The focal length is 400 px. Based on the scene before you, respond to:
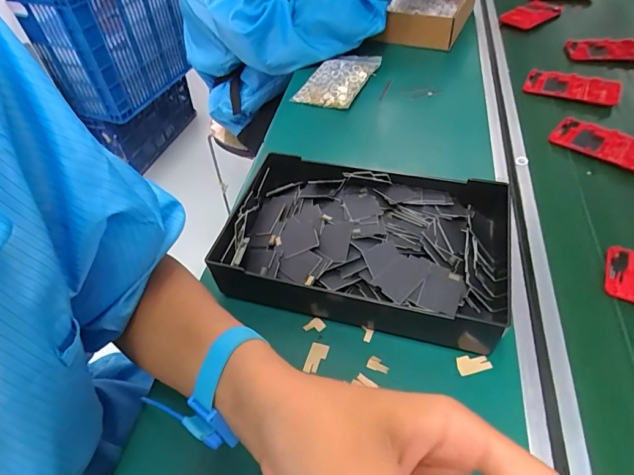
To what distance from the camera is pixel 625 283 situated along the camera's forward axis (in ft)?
1.227

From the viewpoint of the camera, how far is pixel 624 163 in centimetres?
48.2

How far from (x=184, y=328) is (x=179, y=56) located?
1.457 m

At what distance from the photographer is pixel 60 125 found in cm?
22.5

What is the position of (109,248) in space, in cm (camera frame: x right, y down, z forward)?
(-14.4, 0.7, 27.8)

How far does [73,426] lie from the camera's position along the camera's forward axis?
25.0cm

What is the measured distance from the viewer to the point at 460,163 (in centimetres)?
71.8

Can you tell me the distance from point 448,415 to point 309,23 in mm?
629

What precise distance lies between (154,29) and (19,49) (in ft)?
4.521

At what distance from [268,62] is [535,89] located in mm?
432

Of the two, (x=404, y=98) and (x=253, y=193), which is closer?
(x=253, y=193)

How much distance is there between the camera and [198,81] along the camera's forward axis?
6.104 feet

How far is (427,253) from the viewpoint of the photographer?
13.78 inches

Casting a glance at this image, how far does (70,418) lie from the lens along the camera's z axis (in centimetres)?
24.7

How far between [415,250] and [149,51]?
142.5 centimetres

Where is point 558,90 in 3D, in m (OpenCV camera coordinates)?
(0.357, -0.217, 0.594)

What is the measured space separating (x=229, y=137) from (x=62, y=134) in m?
0.856

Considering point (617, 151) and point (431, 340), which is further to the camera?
point (617, 151)

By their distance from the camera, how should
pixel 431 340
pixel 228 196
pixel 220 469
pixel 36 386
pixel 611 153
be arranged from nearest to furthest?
pixel 36 386 → pixel 220 469 → pixel 431 340 → pixel 611 153 → pixel 228 196

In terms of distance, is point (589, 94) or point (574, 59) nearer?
point (589, 94)

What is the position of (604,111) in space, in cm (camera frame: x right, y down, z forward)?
(40.4, -17.7, 56.5)

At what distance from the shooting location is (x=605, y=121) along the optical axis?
1.842ft

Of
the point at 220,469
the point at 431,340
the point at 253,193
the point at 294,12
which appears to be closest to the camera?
the point at 220,469
